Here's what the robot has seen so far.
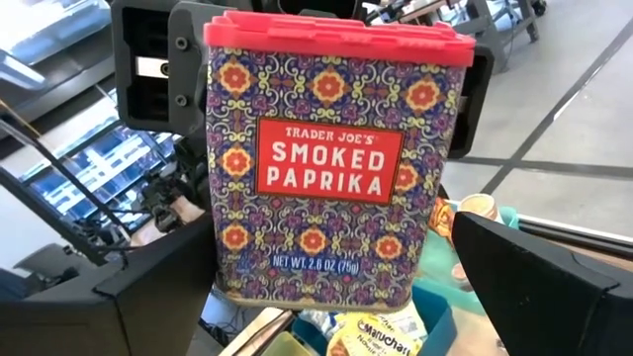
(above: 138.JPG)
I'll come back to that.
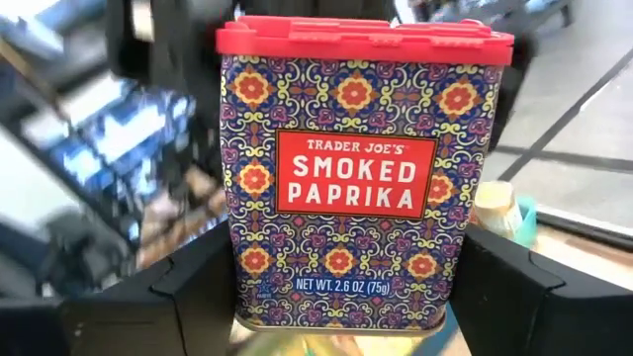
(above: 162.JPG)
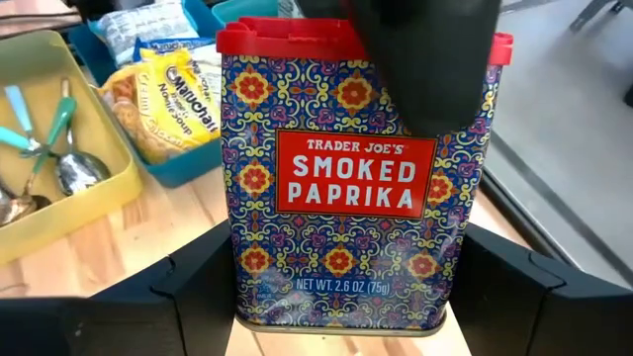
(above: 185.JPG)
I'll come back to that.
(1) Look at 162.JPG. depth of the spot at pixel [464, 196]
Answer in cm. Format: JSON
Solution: {"estimate_cm": 7}
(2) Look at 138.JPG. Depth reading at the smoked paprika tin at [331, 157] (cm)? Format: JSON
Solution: {"estimate_cm": 8}
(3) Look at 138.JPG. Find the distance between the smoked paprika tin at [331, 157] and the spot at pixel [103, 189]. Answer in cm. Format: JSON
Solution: {"estimate_cm": 415}
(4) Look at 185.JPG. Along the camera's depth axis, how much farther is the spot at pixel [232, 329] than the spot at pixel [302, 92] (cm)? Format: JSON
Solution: {"estimate_cm": 26}
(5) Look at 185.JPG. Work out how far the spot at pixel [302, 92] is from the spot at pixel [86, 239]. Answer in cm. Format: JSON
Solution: {"estimate_cm": 39}
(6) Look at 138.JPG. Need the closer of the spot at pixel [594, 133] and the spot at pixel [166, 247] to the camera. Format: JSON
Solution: {"estimate": "spot at pixel [166, 247]"}
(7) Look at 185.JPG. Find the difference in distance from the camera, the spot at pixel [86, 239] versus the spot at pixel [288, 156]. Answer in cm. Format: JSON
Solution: {"estimate_cm": 28}
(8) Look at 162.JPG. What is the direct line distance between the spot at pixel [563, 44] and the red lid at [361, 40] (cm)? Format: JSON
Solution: {"estimate_cm": 357}
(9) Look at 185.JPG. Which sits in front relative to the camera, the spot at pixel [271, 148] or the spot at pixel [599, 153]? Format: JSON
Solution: {"estimate": "spot at pixel [271, 148]"}
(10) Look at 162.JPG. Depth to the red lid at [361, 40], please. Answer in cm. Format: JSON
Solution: {"estimate_cm": 6}
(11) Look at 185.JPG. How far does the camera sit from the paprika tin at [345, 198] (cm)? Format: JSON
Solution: {"estimate_cm": 8}
